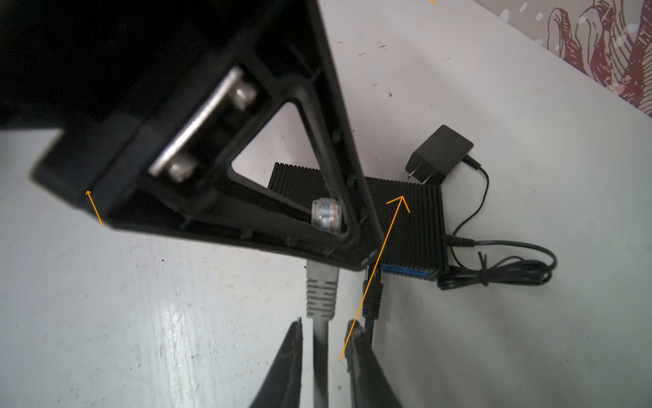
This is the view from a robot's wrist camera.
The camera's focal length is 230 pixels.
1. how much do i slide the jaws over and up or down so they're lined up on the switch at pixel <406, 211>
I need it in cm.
Right 6.5 cm, up 0.0 cm.
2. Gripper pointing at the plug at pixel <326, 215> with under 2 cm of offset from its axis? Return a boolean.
False
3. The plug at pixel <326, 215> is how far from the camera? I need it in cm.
8.3 cm.
